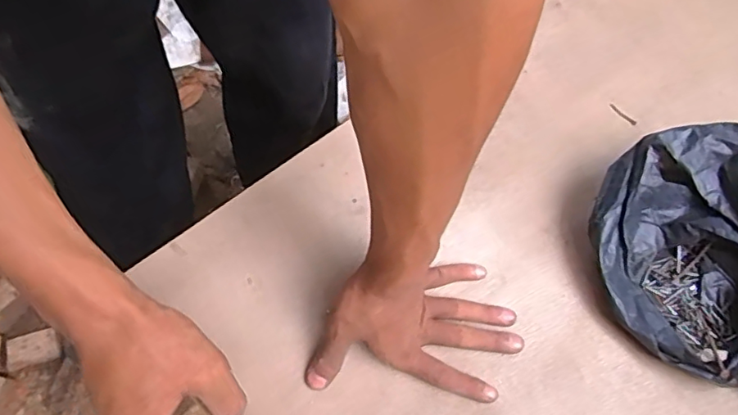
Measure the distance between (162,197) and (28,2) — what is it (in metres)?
0.305

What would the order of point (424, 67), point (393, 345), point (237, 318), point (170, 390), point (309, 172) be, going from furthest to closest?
1. point (309, 172)
2. point (237, 318)
3. point (393, 345)
4. point (170, 390)
5. point (424, 67)

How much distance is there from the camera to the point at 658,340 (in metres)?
0.419

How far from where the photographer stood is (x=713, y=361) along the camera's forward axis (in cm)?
40.7

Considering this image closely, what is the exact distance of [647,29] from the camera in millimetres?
614

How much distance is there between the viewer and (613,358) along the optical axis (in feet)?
1.427

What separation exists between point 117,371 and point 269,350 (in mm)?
160

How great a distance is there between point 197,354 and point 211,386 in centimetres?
2.0

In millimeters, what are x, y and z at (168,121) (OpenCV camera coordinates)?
(-292, -126, 814)

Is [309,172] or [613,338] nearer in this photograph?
[613,338]

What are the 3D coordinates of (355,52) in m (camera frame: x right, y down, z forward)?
(-0.005, -0.062, 0.219)

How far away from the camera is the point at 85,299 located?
30.0 cm

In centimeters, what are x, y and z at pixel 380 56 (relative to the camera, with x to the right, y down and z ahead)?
(0.5, -5.8, 20.8)

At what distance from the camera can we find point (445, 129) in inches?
8.96

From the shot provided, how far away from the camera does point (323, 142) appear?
53.3cm

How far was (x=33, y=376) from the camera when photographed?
99.7 centimetres

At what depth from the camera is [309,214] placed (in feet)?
1.685

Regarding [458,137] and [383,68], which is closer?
[383,68]

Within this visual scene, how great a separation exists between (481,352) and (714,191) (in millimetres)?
235

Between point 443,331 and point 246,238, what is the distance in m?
0.196

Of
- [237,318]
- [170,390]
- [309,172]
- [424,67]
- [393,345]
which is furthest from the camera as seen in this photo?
[309,172]

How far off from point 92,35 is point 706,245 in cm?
70.7

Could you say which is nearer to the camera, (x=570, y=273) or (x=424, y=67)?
(x=424, y=67)
